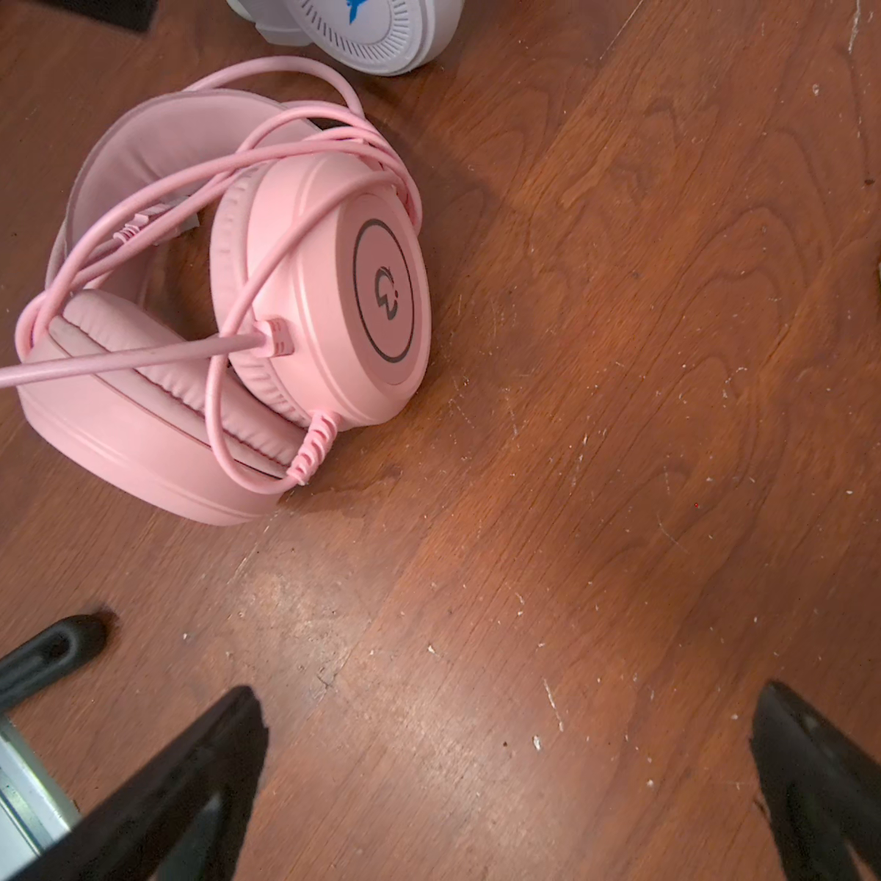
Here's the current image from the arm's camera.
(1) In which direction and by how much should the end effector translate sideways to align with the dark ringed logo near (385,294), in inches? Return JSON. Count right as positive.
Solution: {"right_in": -2}
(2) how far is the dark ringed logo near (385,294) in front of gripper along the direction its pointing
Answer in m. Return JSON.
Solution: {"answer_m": 0.14}
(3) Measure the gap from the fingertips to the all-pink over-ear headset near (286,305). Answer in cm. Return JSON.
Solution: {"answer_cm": 13}
